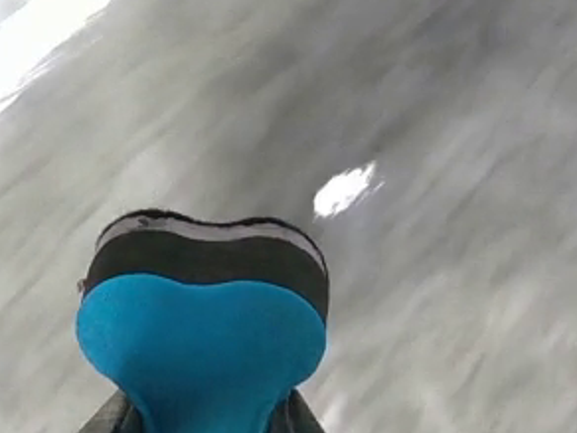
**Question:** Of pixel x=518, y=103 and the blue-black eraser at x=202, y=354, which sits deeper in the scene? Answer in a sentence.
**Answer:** Of pixel x=518, y=103 and the blue-black eraser at x=202, y=354, the one sitting further away is pixel x=518, y=103.

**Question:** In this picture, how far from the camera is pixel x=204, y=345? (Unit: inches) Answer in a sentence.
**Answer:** The distance between the camera and pixel x=204, y=345 comes out to 4.6 inches.

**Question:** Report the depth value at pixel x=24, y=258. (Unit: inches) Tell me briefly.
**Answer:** Looking through the camera, pixel x=24, y=258 is about 7.3 inches away.

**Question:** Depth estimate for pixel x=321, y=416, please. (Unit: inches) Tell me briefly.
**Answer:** From the lens, pixel x=321, y=416 is about 8.1 inches away.

